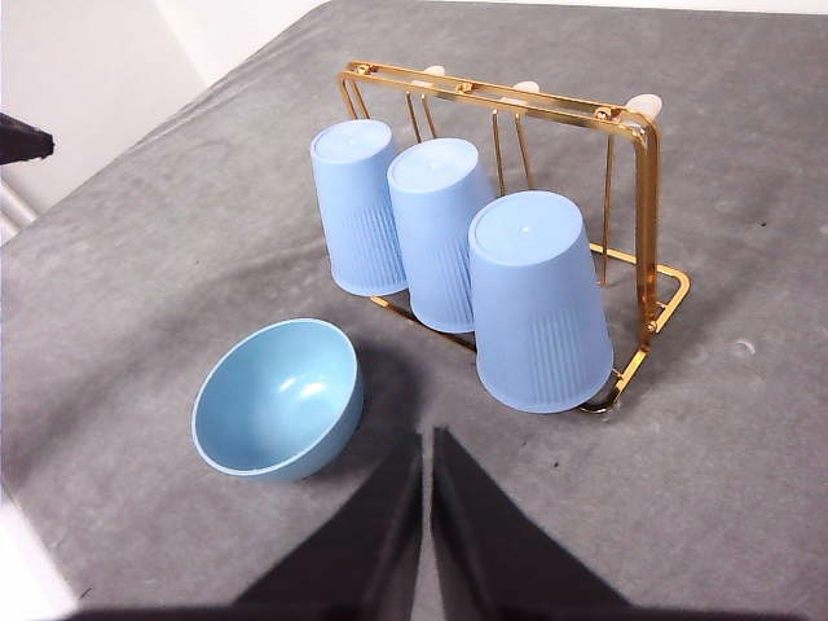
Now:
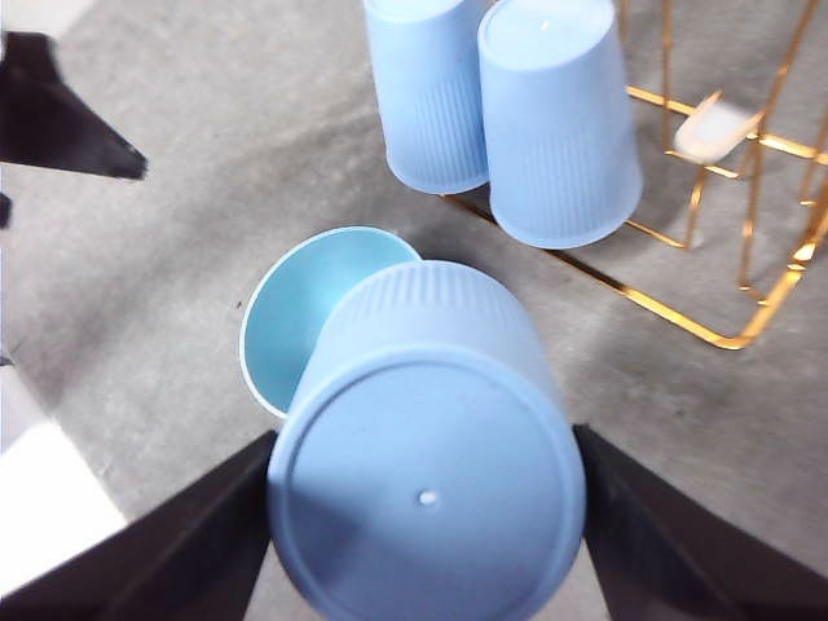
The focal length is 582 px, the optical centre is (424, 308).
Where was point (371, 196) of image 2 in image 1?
[321, 304]
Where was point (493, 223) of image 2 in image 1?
[417, 322]
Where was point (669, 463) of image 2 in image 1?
[546, 506]
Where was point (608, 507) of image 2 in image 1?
on the gripper
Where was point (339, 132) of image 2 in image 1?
[300, 258]
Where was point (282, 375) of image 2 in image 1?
[228, 443]
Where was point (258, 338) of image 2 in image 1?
[210, 409]
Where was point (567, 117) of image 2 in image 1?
[448, 227]
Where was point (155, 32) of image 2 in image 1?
[157, 185]
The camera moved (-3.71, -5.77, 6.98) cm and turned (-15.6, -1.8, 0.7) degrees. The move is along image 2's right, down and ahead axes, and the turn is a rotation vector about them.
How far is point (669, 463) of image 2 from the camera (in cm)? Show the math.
Match in image 1: (546, 506)
Lens distortion: small
Corrected for the turn = (546, 506) rotated by (15.6, 1.8, -0.7) degrees = (560, 340)
Parallax in y = 340 - 463 = -123 px
Pixels from centre = 340 - 308 = 32 px
Depth = (focal length * move down - pixels from centre * move ahead) / parallax = (582 * (-5.77) - 32 * 6.98) / (-123) = (-3358.14 - 223.36) / (-123) = -3581.5 / (-123) = 29.1 cm
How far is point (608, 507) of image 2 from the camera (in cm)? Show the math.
Match in image 1: it moves with the camera, so can't triangulate
Depth ~ 9.9 cm
